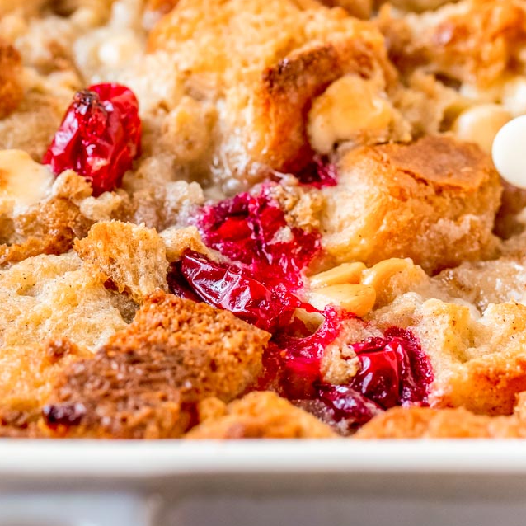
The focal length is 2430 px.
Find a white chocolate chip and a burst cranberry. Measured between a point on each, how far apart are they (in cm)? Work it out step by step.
White chocolate chip: pixel (349, 114), depth ≈ 34.7 cm
Burst cranberry: pixel (235, 291), depth ≈ 32.7 cm
Offset across the image ≈ 2.8 cm
Depth offset = 34.7 - 32.7 = 2.0 cm
Straight-line distance = √(offset across the image² + depth offset²) = √(2.8² + 2.0²) = 3.4 cm
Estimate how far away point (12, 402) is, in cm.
31.0
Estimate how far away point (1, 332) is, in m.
0.32
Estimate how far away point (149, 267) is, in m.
0.33
